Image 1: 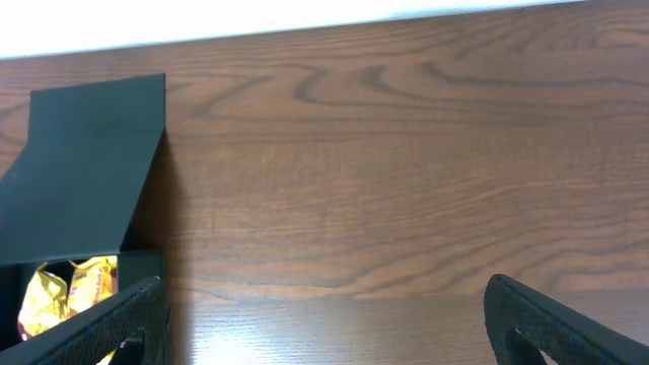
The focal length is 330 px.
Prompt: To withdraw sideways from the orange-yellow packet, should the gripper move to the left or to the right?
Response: Right

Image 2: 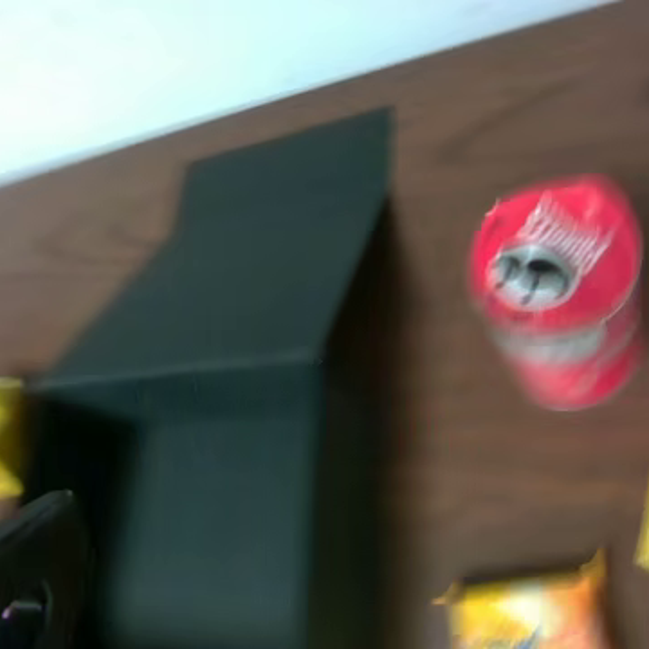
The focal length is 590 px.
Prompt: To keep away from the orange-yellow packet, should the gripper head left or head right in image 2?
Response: Left

